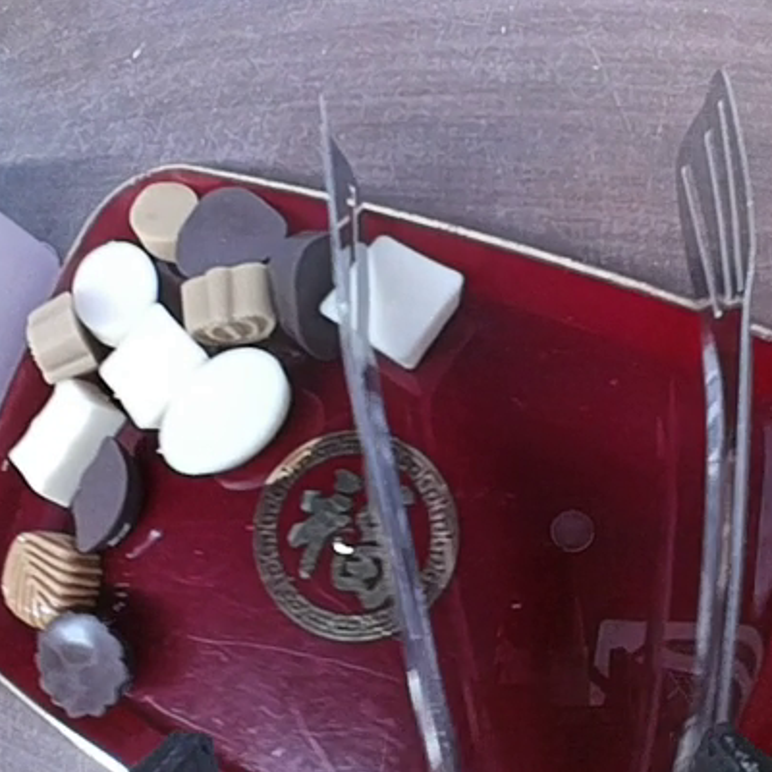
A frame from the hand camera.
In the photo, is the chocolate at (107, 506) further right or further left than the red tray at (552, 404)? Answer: left
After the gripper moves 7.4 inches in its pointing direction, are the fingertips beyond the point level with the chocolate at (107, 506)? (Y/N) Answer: Y
